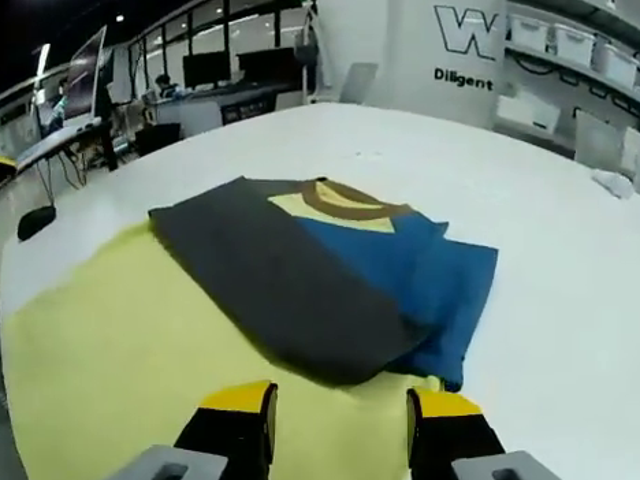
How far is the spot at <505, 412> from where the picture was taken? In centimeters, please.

Close to 12 cm.

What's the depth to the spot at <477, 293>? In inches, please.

Its depth is about 7 in.

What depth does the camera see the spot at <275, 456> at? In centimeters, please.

Looks like 12 cm.

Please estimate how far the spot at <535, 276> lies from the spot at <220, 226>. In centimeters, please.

I'd say 32 cm.

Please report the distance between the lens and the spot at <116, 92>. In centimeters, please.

Around 452 cm.

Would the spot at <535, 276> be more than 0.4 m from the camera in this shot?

Nope.

